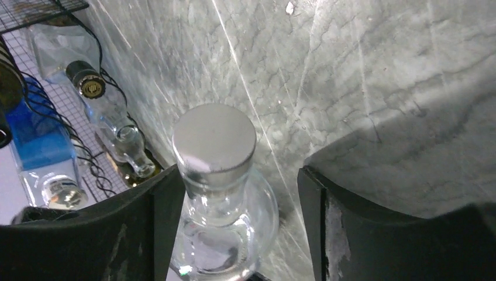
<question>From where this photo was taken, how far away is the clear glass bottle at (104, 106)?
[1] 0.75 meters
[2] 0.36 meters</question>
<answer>2</answer>
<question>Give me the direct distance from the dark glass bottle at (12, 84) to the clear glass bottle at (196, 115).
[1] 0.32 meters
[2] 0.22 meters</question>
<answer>1</answer>
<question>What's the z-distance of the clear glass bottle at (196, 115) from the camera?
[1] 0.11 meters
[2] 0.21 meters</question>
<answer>1</answer>
